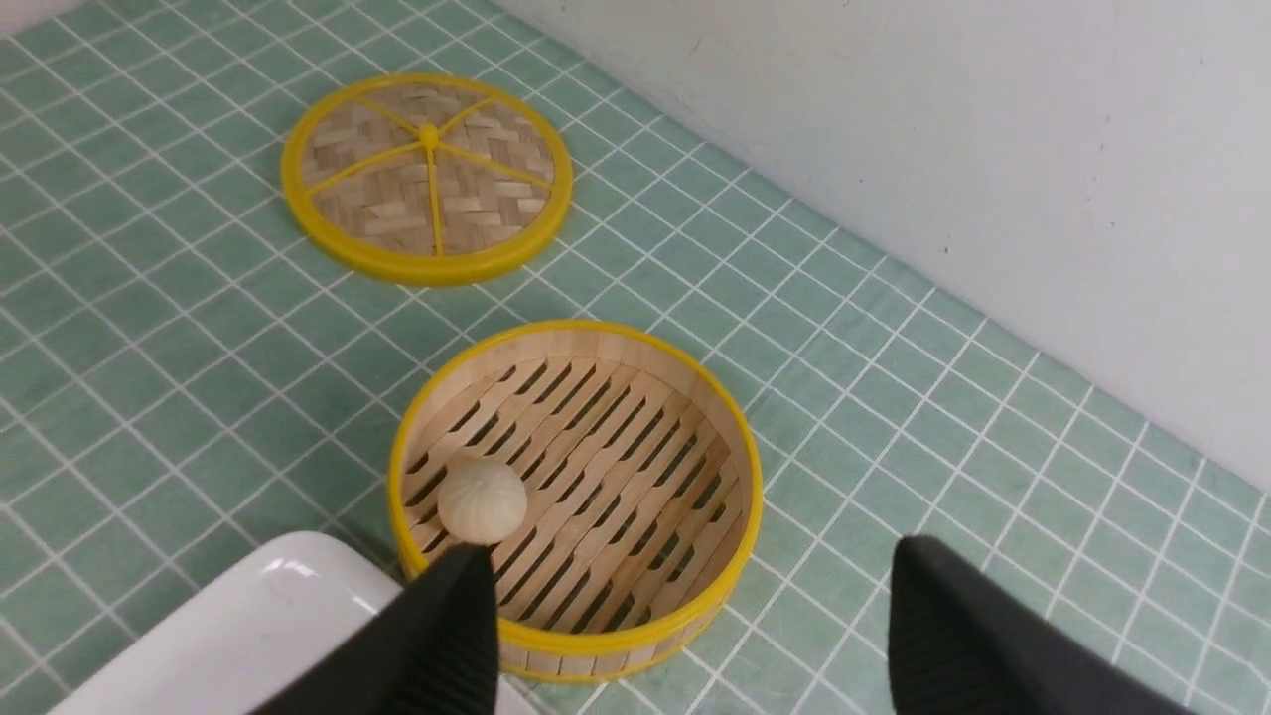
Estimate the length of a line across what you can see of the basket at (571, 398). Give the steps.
True size ≈ 22.5 cm
Edge pixels: (447, 366), (709, 620)
Size in the image = √((709 - 447)² + (620 - 366)²) = 365 px
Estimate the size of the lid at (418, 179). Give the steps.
True size ≈ 22.4 cm
Edge pixels: (283, 179), (571, 179)
Size in the image = 571 - 283 = 288 px
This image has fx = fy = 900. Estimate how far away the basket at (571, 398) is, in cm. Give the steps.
Depth = focal length · true size / size in the image = 900 · 22.5 / 365 = 55.5 cm
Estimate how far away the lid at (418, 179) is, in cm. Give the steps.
Depth = focal length · true size / size in the image = 900 · 22.4 / 288 = 70.0 cm
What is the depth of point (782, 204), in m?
0.78
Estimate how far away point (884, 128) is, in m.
0.69
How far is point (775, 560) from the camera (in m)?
0.59
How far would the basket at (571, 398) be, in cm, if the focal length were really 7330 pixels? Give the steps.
Depth = focal length · true size / size in the image = 7330 · 22.5 / 365 = 451.8 cm
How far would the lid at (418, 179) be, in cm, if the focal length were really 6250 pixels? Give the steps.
Depth = focal length · true size / size in the image = 6250 · 22.4 / 288 = 486.1 cm
